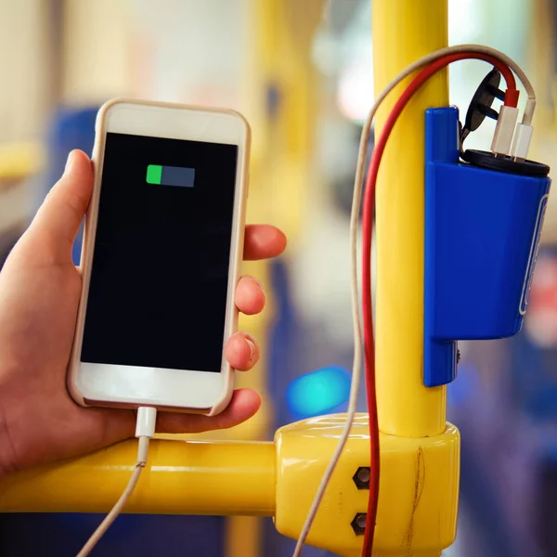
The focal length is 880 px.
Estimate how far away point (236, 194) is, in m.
0.507
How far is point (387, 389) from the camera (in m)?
0.453
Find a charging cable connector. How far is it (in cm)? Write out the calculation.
Pixel: (504, 131)
Opposite edges: (498, 154), (511, 107)
Size in the image = √((511 − 498)² + (154 − 107)²) = 49 px
Actual size ≈ 2.4 cm
Distance = focal length × actual size ÷ size in the image = 880 × 2.4 ÷ 49 = 43.1 cm
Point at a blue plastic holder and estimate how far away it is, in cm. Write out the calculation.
Pixel: (473, 246)
Opposite edges: (451, 380), (457, 110)
Size in the image = √((457 − 451)² + (380 − 110)²) = 270 px
Actual size ≈ 13.3 cm
Distance = focal length × actual size ÷ size in the image = 880 × 13.3 ÷ 270 = 43.3 cm
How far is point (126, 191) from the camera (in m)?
0.499
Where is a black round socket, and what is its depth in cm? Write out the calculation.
Pixel: (505, 163)
Opposite edges: (460, 155), (549, 173)
Size in the image = √((549 − 460)² + (173 − 155)²) = 91 px
Actual size ≈ 4.3 cm
Distance = focal length × actual size ÷ size in the image = 880 × 4.3 ÷ 91 = 41.6 cm
